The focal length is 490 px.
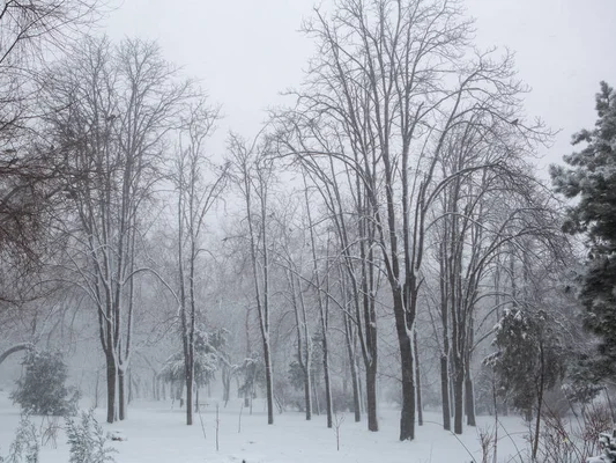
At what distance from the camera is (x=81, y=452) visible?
459 centimetres

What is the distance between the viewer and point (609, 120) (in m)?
10.5

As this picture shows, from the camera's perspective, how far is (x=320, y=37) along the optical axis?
12.5 meters

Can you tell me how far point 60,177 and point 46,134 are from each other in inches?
41.3

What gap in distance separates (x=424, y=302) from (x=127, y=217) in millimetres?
20369

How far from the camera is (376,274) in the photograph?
2307 centimetres

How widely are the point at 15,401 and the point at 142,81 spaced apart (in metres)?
17.2

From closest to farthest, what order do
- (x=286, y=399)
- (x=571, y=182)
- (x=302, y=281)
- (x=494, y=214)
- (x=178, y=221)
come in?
(x=571, y=182) < (x=494, y=214) < (x=178, y=221) < (x=302, y=281) < (x=286, y=399)

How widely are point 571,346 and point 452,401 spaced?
1340 centimetres

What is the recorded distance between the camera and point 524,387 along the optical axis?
16.4m

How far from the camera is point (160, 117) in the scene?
657 inches

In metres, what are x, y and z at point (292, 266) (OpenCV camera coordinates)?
(-0.61, 1.42, 19.70)

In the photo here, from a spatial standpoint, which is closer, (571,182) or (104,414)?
(571,182)

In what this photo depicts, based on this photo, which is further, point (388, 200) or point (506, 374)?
point (506, 374)

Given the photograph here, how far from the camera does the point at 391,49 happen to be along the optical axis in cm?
1221

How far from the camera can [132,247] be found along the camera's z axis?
16.8 meters

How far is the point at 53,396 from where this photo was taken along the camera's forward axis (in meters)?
22.3

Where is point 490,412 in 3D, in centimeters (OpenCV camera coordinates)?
(1222, 1211, 3285)

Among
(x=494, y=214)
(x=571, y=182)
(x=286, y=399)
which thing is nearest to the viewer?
(x=571, y=182)

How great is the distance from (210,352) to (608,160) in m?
25.5

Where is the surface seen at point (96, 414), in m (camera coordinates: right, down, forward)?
(-8.72, 7.55, 20.10)

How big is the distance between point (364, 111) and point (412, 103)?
120 centimetres
